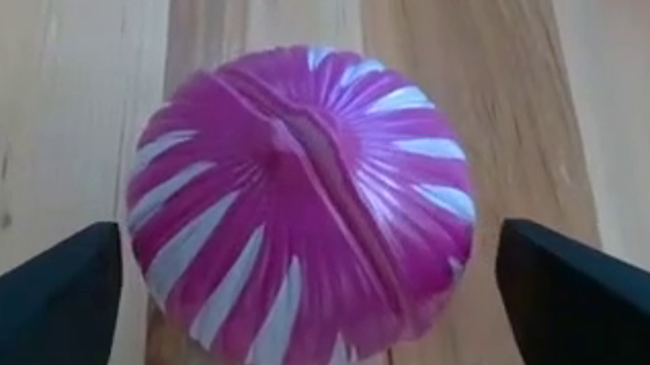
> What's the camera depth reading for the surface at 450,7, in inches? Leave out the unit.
6.0
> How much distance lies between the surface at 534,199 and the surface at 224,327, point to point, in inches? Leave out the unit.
2.8
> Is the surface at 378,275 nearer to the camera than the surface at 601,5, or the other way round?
surface at 378,275
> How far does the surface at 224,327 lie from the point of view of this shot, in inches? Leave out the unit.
3.9
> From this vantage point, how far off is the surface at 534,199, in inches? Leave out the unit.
5.5
